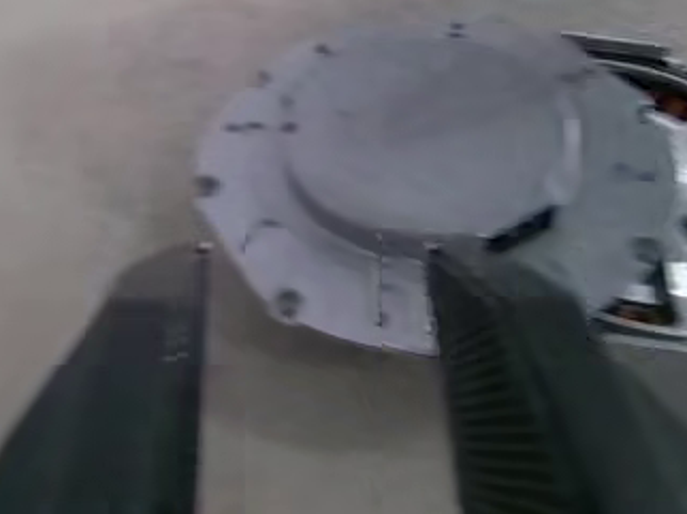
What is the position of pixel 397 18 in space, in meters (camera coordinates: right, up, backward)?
(0.016, 0.070, -0.245)

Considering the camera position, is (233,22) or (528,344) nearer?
(528,344)

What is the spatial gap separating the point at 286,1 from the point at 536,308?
0.191m

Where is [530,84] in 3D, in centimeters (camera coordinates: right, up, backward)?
(3.7, 3.5, -17.4)

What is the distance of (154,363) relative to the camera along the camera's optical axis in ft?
0.232

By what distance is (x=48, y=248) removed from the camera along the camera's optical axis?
18.0 cm

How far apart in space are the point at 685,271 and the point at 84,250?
0.394 ft

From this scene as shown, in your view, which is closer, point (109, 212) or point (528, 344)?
point (528, 344)

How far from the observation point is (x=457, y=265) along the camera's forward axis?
0.297 feet

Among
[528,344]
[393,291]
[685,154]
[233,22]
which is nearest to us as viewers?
[528,344]

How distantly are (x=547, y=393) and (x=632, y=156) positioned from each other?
0.359 ft

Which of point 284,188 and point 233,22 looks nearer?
point 284,188

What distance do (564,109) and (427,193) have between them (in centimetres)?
3.7

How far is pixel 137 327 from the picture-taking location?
0.074 m

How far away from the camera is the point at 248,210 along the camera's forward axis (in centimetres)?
15.9

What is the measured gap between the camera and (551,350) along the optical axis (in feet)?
0.240

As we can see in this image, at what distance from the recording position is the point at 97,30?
0.231 meters

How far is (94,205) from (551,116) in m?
0.101

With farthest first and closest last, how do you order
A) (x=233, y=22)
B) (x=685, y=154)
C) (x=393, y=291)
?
(x=233, y=22) > (x=685, y=154) > (x=393, y=291)

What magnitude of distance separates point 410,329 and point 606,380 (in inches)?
2.85

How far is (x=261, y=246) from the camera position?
15.3cm

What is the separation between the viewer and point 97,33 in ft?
0.756

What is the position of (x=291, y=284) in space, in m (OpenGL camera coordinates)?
(-0.009, -0.005, -0.148)
